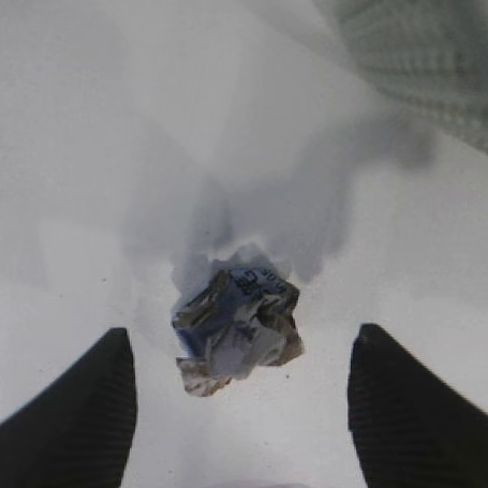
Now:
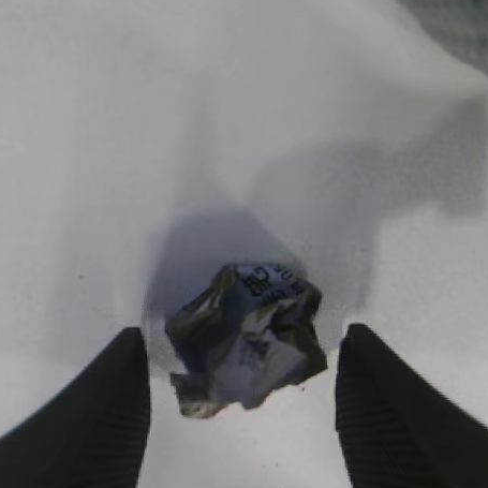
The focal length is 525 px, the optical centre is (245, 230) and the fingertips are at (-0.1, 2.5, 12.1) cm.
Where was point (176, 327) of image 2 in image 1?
[180, 320]
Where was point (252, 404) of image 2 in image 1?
[242, 376]
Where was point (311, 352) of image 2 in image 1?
[289, 335]
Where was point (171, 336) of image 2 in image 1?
[176, 327]
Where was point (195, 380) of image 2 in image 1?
[196, 362]
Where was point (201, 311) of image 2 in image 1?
[201, 306]
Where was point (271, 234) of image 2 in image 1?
[259, 245]
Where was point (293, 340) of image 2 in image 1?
[275, 327]
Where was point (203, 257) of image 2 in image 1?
[203, 264]
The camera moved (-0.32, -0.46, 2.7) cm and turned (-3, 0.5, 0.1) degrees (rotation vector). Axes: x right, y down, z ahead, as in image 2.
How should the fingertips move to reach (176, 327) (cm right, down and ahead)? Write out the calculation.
Match in image 1: (180, 320)
Lens distortion: small
Corrected for the turn = (180, 320) rotated by (3, -0.5, -0.1) degrees = (176, 292)
Parallax in y = 292 - 327 = -35 px
Pixels from centre = 292 - 230 = 62 px
Depth = (focal length * move down - pixels from centre * move ahead) / parallax = (525 * (-0.46) - 62 * 2.7) / (-35) = (-241.5 - 167.4) / (-35) = -408.9 / (-35) = 11.7 cm
Right of the camera = (x - centre x) * depth / focal length = (176 - 245) * 11.7 / 525 = -1.5 cm
Down from the camera = (y - centre y) * depth / focal length = (327 - 230) * 11.7 / 525 = 2.2 cm
From the fingertips = (right, down, depth) - fingertips = (-1.5, 2.2, 11.7) - (-0.1, 2.5, 12.1) = (-1.4, -0.3, -0.4) cm
Between the fingers? yes
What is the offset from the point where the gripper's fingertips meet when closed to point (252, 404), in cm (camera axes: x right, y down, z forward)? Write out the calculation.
Match in image 1: (242, 376)
Lens distortion: small
Corrected for the turn = (242, 376) rotated by (3, -0.5, -0.1) degrees = (238, 347)
Parallax in y = 347 - 404 = -57 px
Pixels from centre = 347 - 230 = 117 px
Depth = (focal length * move down - pixels from centre * move ahead) / parallax = (525 * (-0.46) - 117 * 2.7) / (-57) = (-241.5 - 315.9) / (-57) = -557.4 / (-57) = 9.8 cm
Right of the camera = (x - centre x) * depth / focal length = (252 - 245) * 9.8 / 525 = 0.1 cm
Down from the camera = (y - centre y) * depth / focal length = (404 - 230) * 9.8 / 525 = 3.2 cm
From the fingertips = (right, down, depth) - fingertips = (0.1, 3.2, 9.8) - (-0.1, 2.5, 12.1) = (0.2, 0.7, -2.3) cm
Between the fingers? yes
